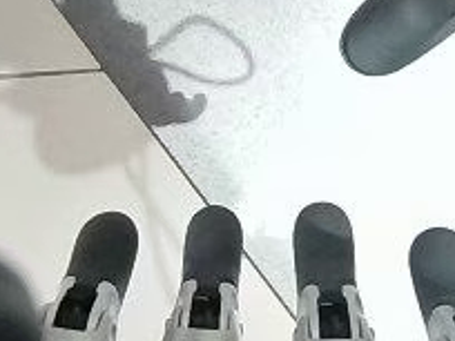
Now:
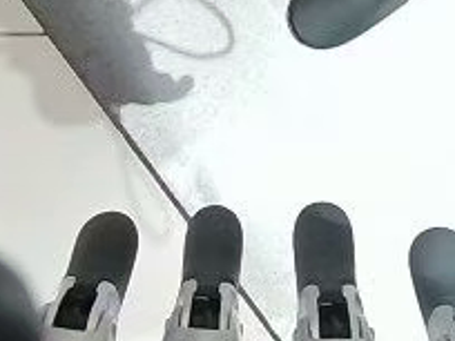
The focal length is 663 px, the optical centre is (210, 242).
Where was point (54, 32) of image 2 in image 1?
[110, 68]
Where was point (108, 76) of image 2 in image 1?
[158, 109]
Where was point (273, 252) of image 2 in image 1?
hidden
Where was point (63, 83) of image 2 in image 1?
[120, 118]
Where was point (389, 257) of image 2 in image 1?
hidden
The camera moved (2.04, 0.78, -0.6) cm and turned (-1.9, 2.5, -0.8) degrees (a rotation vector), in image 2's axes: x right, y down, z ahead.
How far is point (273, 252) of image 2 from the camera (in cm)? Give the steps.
In image 1: hidden, so can't triangulate
Estimated depth ≈ 61.5 cm
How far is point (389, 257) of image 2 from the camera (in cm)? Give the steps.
In image 1: hidden, so can't triangulate
Estimated depth ≈ 60.7 cm
